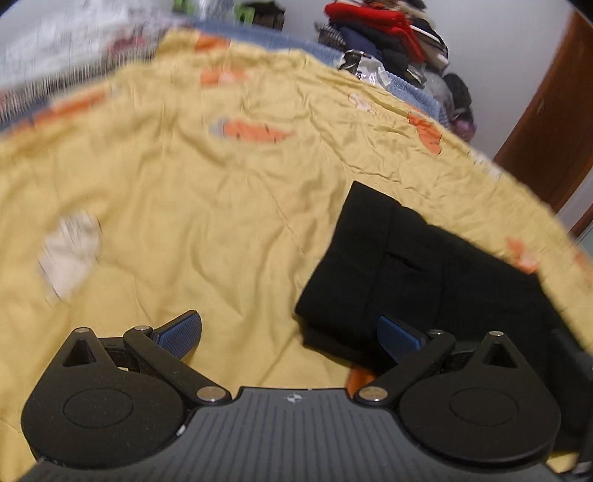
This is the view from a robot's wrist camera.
* **real distance the yellow bedspread seen at (185, 204) to the black pants seen at (426, 274):** 20 cm
* **closer to viewer the spot at (320, 66) vs the black pants seen at (426, 274):** the black pants seen at (426, 274)
* **depth order the spot at (343, 19) vs the yellow bedspread seen at (185, 204) - farther:** the spot at (343, 19)
* **the spot at (320, 66) to the spot at (293, 306) dist:** 59 cm
* **the spot at (115, 282) camera depth:** 15 cm
* **the spot at (379, 32) depth value:** 118 cm
